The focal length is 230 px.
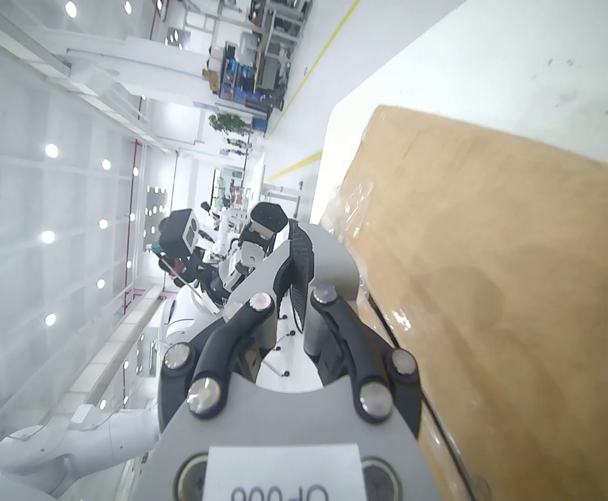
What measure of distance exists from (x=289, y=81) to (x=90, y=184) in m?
4.790

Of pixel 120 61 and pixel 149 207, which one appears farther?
pixel 149 207

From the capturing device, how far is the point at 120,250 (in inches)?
244.21

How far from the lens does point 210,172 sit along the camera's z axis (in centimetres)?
704.9

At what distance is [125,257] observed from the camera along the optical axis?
6.389 metres

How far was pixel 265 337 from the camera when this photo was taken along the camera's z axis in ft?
0.282

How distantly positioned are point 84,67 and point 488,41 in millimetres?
5753

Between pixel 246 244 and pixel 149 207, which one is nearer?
pixel 246 244

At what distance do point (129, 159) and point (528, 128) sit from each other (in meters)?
7.976

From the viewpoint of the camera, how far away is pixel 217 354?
0.211 ft

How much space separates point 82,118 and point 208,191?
331.7 cm

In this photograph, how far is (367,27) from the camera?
174.9 centimetres

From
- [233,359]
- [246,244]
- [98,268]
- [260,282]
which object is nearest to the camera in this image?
[233,359]

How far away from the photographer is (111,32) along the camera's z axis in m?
4.042

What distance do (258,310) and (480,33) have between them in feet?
1.374

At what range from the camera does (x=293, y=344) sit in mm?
2363

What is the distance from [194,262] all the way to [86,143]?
6.267 metres

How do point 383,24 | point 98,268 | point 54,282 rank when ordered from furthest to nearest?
point 98,268 → point 54,282 → point 383,24

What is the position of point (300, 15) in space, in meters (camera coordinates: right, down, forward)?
(0.081, -4.048, 3.775)

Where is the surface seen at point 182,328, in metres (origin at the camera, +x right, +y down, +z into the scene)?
(-0.178, 0.133, 0.353)

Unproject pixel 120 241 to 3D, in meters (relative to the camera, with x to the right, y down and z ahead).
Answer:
(-4.861, -0.067, 6.176)

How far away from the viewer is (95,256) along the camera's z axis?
17.172 feet
